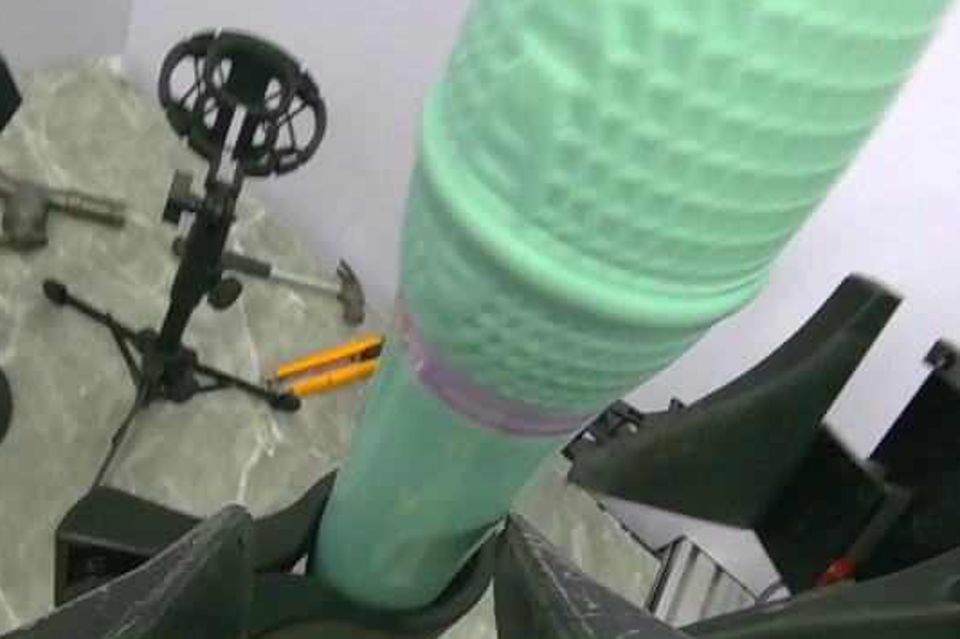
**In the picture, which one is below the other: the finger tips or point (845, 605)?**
point (845, 605)

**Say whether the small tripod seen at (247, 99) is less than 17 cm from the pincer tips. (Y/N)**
N

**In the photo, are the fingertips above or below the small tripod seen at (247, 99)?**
below

